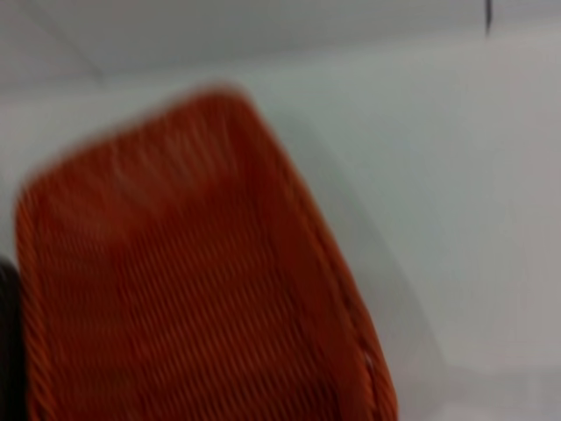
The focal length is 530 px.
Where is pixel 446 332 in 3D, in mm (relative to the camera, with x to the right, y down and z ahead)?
(102, 77, 341)

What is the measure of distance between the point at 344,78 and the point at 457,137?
0.12 meters

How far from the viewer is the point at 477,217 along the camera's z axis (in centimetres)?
36.9

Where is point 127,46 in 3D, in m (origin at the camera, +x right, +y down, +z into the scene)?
(-0.149, -0.155, 0.503)

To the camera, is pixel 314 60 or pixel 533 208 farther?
pixel 314 60

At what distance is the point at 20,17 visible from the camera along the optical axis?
1.556 feet

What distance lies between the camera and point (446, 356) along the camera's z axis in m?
0.34

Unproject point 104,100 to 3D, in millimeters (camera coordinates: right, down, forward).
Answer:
(-180, -110, 530)

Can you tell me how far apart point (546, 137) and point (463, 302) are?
13.8 centimetres

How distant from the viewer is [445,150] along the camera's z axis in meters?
0.40

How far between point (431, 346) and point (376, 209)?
0.350 feet

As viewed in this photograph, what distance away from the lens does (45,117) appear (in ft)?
1.78

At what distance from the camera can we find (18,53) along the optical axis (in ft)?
1.70

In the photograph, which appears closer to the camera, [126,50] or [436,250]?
[436,250]

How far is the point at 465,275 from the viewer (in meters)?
0.35

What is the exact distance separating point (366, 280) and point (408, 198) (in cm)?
6.9

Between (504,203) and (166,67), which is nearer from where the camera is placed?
(504,203)

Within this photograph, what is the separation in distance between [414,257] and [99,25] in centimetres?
34.2

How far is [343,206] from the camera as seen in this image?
1.327ft

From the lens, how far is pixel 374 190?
403 millimetres

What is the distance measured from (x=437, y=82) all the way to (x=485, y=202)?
0.12 m
